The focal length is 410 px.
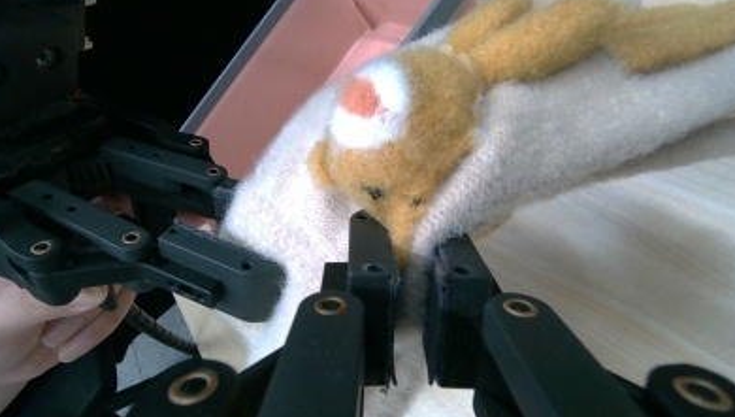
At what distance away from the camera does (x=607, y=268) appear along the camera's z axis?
0.699 ft

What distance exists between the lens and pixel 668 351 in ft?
0.609

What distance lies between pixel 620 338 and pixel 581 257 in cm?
4.4

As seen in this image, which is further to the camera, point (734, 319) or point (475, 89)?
point (734, 319)

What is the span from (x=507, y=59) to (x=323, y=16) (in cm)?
34.6

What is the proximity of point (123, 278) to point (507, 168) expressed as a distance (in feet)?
0.376

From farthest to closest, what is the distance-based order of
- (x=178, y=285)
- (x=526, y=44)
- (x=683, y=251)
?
(x=683, y=251) → (x=178, y=285) → (x=526, y=44)

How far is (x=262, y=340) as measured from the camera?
0.454 ft

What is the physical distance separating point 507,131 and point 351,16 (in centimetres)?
36.9

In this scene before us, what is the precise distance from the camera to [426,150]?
0.088 metres

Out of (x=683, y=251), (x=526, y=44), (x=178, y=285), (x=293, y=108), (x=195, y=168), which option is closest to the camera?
(x=526, y=44)

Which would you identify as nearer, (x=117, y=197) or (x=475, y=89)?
(x=475, y=89)

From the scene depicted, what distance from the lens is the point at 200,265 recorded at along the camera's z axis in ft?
0.421

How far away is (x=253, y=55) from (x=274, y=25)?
34mm

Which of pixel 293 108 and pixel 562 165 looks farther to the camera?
pixel 293 108

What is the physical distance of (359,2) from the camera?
0.401 meters

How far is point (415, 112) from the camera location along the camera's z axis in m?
0.087

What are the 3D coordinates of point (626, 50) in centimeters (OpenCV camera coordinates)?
(5.4, -3.3, 8.6)

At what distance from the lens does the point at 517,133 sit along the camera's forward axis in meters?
0.088

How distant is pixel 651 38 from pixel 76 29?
0.186 m

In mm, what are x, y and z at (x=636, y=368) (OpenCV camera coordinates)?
(123, 74, 189)

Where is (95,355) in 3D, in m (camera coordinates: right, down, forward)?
(-0.269, 0.145, 0.395)

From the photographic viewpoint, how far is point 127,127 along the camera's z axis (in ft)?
0.575
